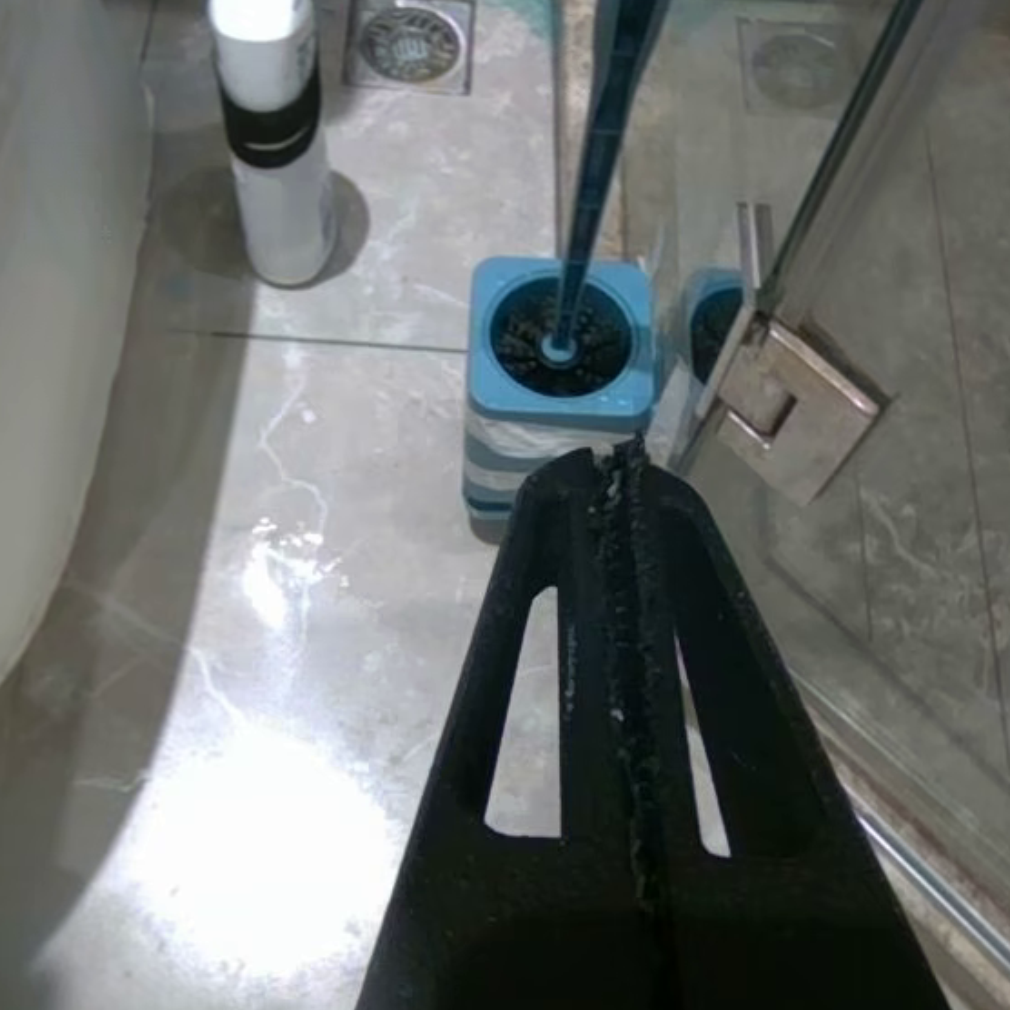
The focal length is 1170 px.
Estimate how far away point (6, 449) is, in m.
0.667
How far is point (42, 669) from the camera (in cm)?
72.3
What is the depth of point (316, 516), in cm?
77.0
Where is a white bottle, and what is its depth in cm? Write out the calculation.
Location: (269, 95)
Edges: (220, 96), (321, 82)
Span in the image = sqrt((321 - 220)**2 + (96 - 82)**2) = 102 px
True span ~ 5.9 cm
Depth = focal length * true span / span in the image = 1170 * 5.9 / 102 = 67.7 cm
